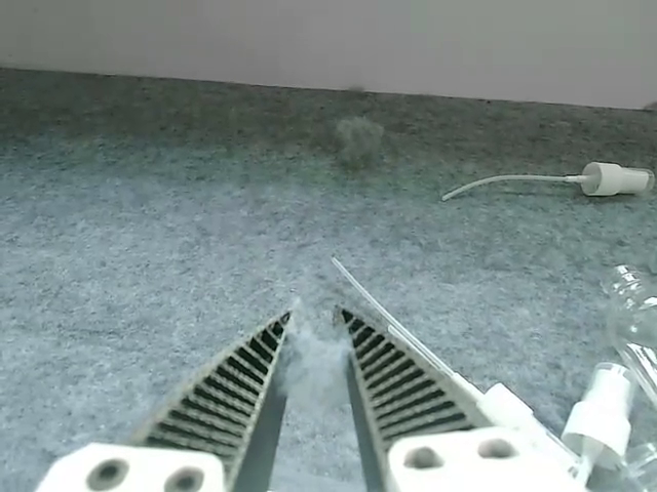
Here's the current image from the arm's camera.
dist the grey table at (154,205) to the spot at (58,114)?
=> 16.9 centimeters
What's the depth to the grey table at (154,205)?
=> 31.6 centimeters
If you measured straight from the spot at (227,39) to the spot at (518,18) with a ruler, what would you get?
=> 25.4 centimeters
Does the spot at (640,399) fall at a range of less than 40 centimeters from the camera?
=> Yes
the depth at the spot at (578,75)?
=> 41.0 centimeters
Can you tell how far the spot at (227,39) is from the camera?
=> 42.6 centimeters
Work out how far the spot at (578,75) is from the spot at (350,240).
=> 27.9 centimeters
